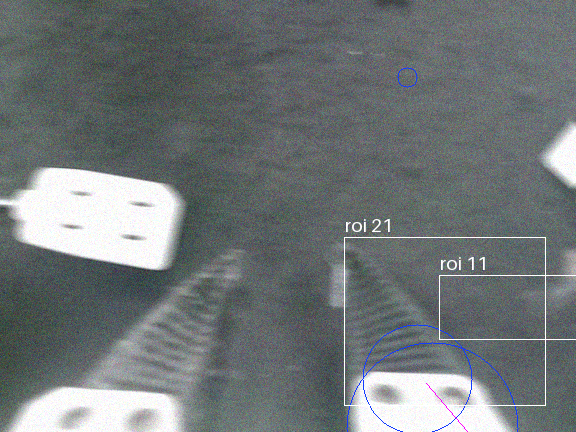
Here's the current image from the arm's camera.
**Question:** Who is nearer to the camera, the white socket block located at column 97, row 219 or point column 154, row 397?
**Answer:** point column 154, row 397

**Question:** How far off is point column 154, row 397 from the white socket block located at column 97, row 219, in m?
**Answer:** 0.085

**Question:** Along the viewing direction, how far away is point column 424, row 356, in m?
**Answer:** 0.089

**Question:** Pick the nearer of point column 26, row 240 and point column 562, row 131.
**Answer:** point column 26, row 240

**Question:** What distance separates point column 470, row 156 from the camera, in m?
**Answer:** 0.176

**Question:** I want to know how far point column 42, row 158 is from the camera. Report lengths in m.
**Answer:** 0.162

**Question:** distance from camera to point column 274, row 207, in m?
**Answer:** 0.165

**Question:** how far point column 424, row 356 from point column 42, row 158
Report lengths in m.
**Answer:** 0.154

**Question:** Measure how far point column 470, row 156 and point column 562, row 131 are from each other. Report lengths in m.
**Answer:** 0.045

